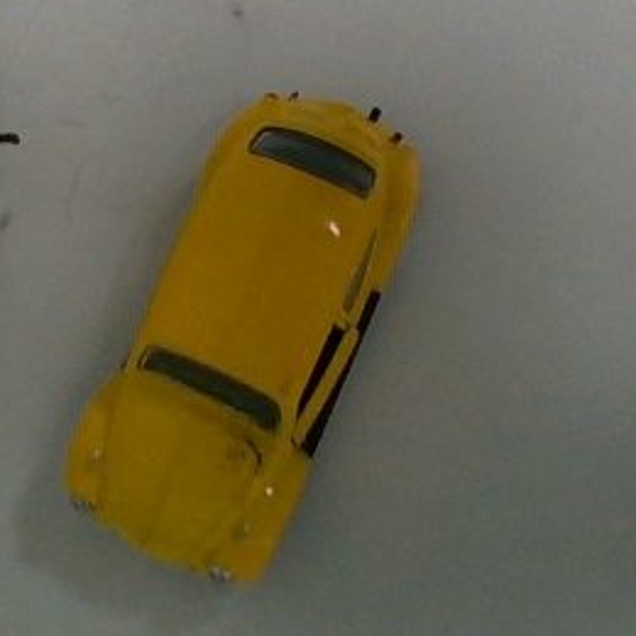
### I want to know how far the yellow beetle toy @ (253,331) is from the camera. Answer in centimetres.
That's 17.4 centimetres.

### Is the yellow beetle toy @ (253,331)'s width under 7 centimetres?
yes

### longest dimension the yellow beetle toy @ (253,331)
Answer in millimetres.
Somewhere around 95 millimetres.

